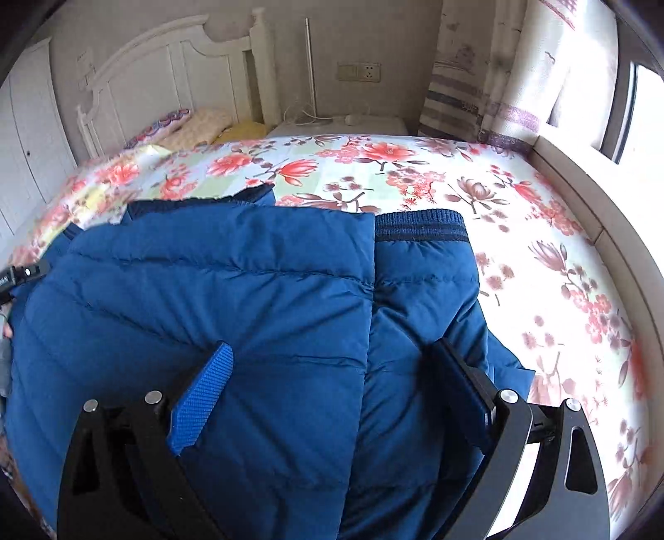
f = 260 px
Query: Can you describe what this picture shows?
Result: A puffy blue quilted garment is held up by black grippers in front of a bed with floral bedding, with a white headboard, a wardrobe and a curtained window around it.
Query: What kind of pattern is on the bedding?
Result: Red and pink flowers
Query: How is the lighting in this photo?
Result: The room is brightly lit by daylight, and the window on the right looks washed out.
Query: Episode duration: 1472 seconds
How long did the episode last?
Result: 1472 seconds
Query: Order the white bedside table seen at column 340, row 125 and the point seen at column 419, row 229 by distance to the camera: which is closest?
Result: point seen at column 419, row 229
Query: i need the depth for the wall socket seen at column 359, row 71
Report lengths in millimetres. Digits only.
Result: 788
Query: When you look at this photo, can you tell me which of the two, the jacket seen at column 228, row 299 or pixel column 390, row 490, is positioned farther away from the camera that took it?
Result: jacket seen at column 228, row 299
